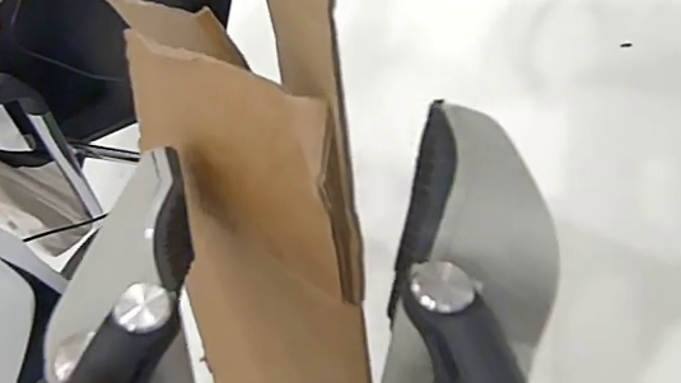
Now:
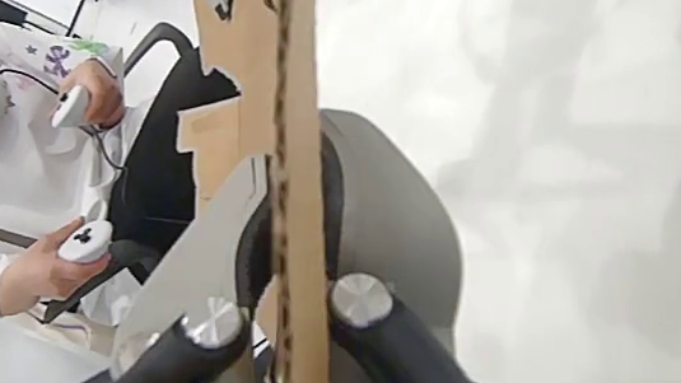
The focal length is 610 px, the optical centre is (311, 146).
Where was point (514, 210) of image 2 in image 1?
hidden
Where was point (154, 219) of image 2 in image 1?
[44, 59]
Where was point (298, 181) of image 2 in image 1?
moved
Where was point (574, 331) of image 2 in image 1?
out of view
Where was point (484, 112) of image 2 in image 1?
hidden
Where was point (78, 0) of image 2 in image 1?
out of view
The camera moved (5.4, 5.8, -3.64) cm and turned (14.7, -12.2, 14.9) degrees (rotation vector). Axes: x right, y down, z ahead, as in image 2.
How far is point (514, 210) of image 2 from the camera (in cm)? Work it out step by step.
Match in image 1: hidden, so can't triangulate
Estimated depth ≈ 29.5 cm
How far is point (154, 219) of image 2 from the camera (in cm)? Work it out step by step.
Match in image 1: (44, 59)
Lens distortion: small
Without the rotation = (44, 59) rotated by (-14.7, 12.2, -14.9) degrees = (193, 267)
Shift in y = 267 - 219 = 48 px
Pixels from centre = 267 - 146 = 121 px
Depth = (focal length * move down - pixels from centre * move ahead) / shift = (610 * 5.8 - 121 * (-3.64)) / 48 = (3538 - (-440.44)) / 48 = 3978.44 / 48 = 82.9 cm
